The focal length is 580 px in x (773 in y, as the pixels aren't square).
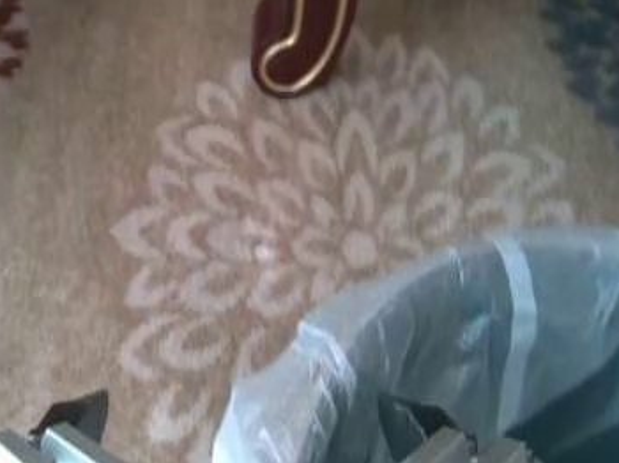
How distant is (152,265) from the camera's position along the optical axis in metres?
0.541

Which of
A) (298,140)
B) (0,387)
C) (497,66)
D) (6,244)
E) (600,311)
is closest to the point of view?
(600,311)

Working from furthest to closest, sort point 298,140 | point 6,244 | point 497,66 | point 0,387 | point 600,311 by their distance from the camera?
point 497,66 → point 298,140 → point 6,244 → point 0,387 → point 600,311

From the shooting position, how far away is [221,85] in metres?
0.647

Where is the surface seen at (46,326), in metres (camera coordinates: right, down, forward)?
(-0.242, 0.066, 0.501)

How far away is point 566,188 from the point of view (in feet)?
2.064

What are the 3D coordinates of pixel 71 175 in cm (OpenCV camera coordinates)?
(-24.9, -4.4, 57.2)

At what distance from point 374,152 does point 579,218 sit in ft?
0.665

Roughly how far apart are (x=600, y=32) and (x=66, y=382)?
2.224 ft

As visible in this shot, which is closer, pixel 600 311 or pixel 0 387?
pixel 600 311

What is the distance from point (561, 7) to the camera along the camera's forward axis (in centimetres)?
75.8

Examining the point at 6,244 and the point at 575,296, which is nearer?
the point at 575,296

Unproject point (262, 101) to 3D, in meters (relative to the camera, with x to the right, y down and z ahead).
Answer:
(-0.054, -0.110, 0.642)

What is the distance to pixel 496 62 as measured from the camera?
0.696m

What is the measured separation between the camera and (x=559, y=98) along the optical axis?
2.238 ft

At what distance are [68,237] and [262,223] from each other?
19.4 centimetres

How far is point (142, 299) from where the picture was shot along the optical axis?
0.525 m

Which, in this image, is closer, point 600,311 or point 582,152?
point 600,311

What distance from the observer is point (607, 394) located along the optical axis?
272 mm

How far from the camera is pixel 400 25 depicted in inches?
28.04

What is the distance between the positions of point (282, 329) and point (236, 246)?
7.9 centimetres

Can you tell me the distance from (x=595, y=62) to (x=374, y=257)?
0.344m

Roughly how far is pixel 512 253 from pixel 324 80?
0.418 m
